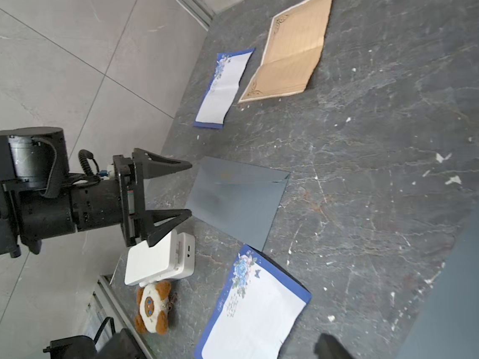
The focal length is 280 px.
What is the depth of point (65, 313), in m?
0.699
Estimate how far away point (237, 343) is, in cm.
36.3
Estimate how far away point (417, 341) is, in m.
0.236
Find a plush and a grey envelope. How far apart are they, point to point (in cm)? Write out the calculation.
Plush: pixel (153, 295), depth: about 47.0 cm
Grey envelope: pixel (237, 191), depth: about 45.9 cm
Offset in the image plane: about 21.2 cm
Depth offset = 47.0 - 45.9 = 1.1 cm
Straight-line distance = sqrt(offset in the image plane^2 + depth offset^2) = sqrt(21.2^2 + 1.1^2) = 21.2 cm
